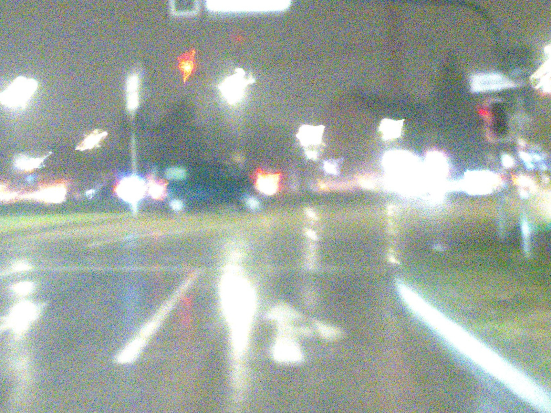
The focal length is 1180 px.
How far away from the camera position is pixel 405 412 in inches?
318

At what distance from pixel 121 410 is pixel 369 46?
19.1 m

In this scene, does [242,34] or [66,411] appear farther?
[242,34]

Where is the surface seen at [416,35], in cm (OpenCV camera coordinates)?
(310, -374, 2592)

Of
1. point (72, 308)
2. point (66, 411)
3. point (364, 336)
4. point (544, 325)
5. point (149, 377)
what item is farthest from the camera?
point (72, 308)

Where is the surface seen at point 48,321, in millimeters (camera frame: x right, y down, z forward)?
(-2512, 1268, 13031)

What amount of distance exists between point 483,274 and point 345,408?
8695mm

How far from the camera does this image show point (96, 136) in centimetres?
5069

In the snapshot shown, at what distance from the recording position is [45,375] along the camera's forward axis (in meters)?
9.44

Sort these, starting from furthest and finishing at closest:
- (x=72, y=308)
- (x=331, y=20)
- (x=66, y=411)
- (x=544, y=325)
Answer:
(x=331, y=20), (x=72, y=308), (x=544, y=325), (x=66, y=411)

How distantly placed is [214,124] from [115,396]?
1792 centimetres

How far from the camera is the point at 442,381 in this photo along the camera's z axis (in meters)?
9.20

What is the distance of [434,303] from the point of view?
1357 centimetres

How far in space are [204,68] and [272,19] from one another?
187 cm

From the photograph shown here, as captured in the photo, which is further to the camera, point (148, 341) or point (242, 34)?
point (242, 34)

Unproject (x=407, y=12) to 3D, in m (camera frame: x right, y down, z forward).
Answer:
(2.94, -4.28, 26.12)

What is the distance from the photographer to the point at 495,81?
25984 mm

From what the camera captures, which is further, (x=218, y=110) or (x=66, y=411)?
(x=218, y=110)

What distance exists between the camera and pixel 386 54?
2594 cm

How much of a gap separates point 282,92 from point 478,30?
4.54 m

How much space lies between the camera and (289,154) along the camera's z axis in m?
26.4

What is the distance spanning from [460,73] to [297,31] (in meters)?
3.72

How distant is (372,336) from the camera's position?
11.9 m
